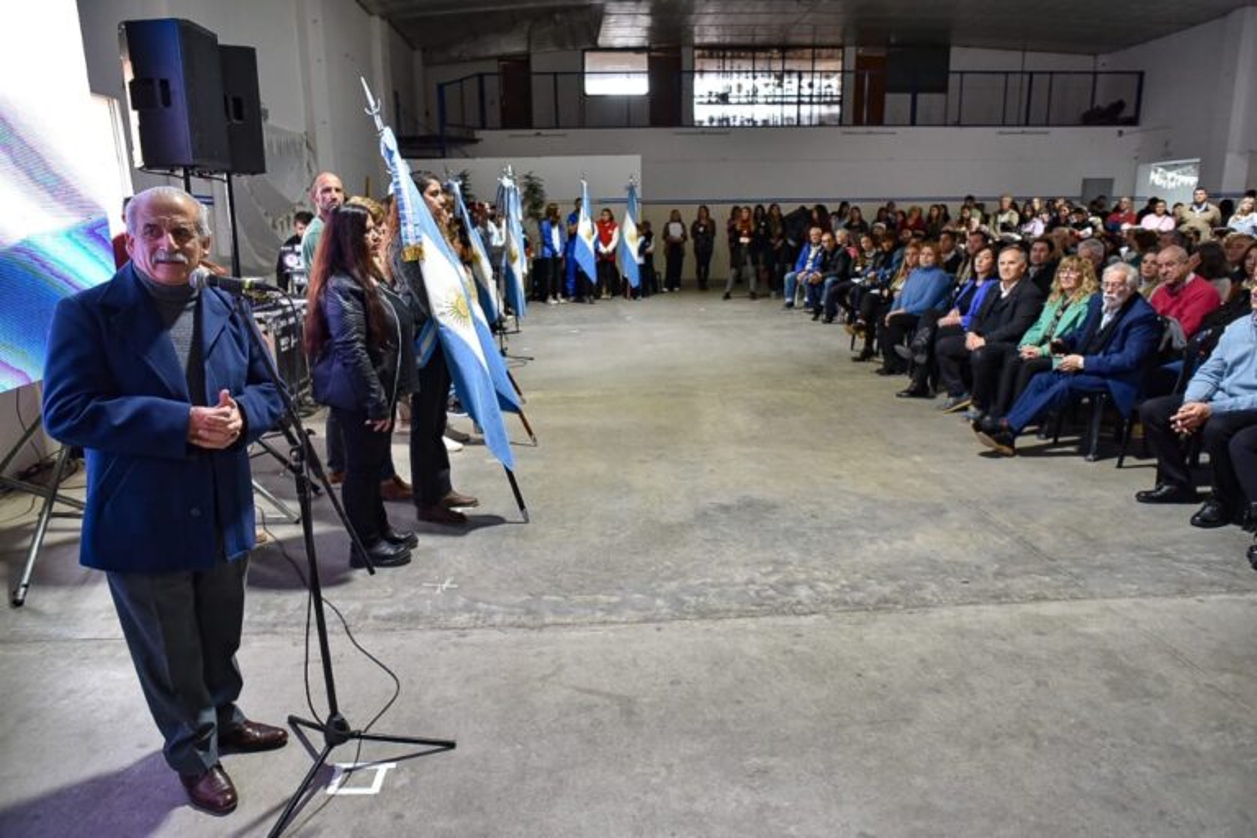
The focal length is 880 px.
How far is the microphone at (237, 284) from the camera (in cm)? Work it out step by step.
Opposite edges: (190, 278), (285, 292)
Real span parallel to the image plane ≈ 20.4 cm
Span in pixels = √((285 − 190)² + (292 − 278)²) = 96 px
Depth = focal length × real span / span in pixels = 880 × 20.4 / 96 = 187.0 cm
